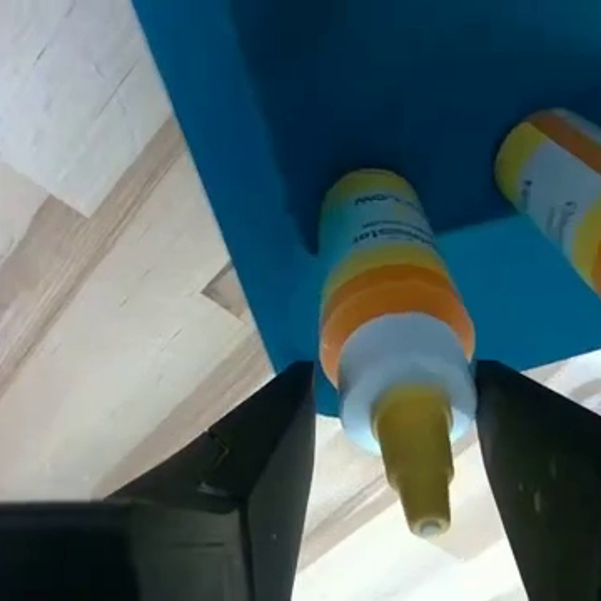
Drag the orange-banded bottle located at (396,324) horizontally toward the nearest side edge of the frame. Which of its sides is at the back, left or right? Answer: Left.
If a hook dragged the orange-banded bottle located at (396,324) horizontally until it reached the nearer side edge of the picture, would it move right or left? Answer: Right.
